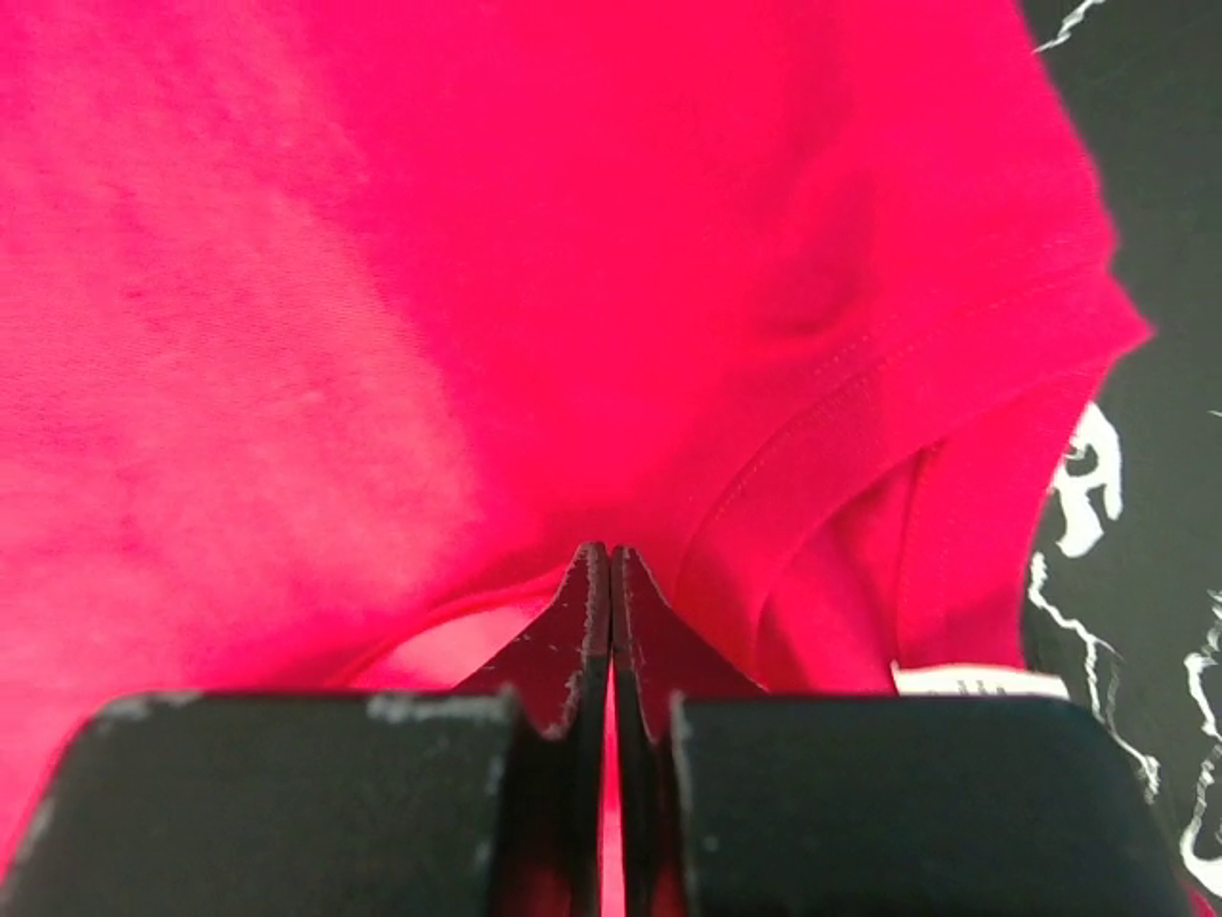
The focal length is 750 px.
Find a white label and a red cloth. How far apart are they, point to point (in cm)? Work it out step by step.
White label: pixel (944, 679), depth ≈ 15.9 cm
Red cloth: pixel (401, 300), depth ≈ 15.7 cm
Gap in the image plane ≈ 14.0 cm
Depth gap = 15.9 − 15.7 = 0.2 cm
Total distance = √(gap in the image plane² + depth gap²) = √(14.0² + 0.2²) = 14.0 cm
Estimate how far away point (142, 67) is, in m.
0.146
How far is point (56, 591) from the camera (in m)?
0.197
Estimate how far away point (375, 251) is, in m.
0.154
